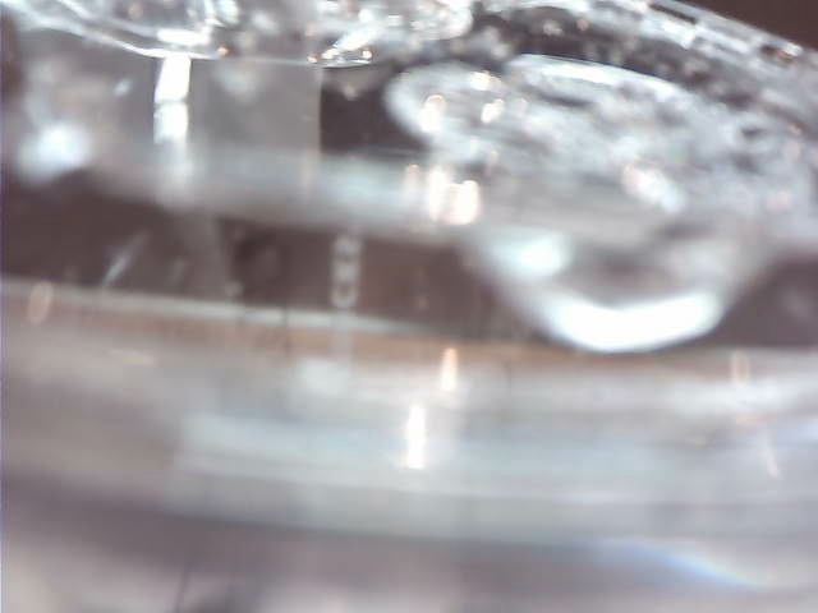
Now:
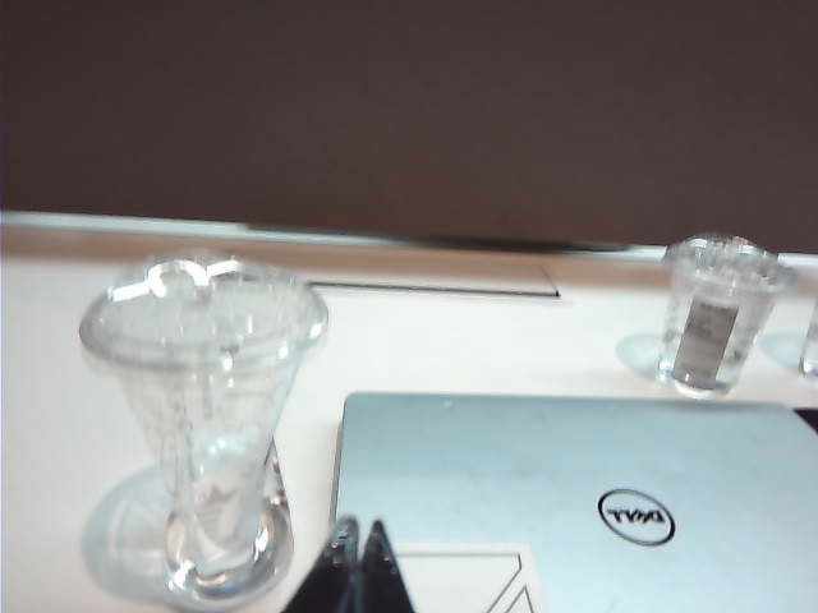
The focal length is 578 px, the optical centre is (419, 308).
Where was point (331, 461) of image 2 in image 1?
out of view
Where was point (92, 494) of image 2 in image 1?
out of view
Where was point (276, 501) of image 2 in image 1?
out of view
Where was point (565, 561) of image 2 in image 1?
out of view
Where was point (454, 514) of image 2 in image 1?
out of view
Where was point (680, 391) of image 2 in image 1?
out of view
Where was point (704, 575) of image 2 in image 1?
out of view
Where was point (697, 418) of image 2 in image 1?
out of view
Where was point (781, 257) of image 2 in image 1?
out of view
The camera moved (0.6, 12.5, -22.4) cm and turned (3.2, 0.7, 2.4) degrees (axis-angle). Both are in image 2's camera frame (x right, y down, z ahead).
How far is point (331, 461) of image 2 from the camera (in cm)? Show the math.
Match in image 1: out of view, so can't triangulate
Depth ≈ 37.0 cm
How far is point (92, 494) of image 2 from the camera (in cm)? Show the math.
Match in image 1: out of view, so can't triangulate
Depth ≈ 32.9 cm
